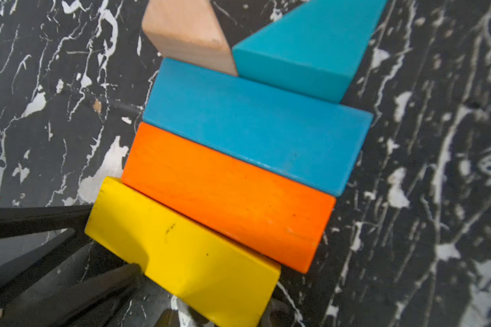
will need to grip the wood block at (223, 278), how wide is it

2.7 cm

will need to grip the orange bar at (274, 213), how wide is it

2.5 cm

